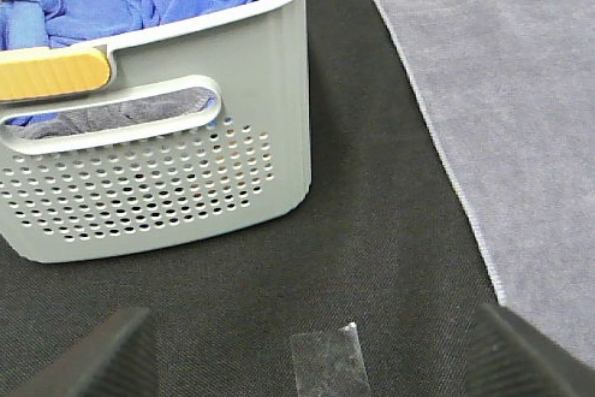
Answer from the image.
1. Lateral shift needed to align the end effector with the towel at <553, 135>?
right by 20.7 cm
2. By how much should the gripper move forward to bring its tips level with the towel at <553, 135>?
approximately 37.5 cm
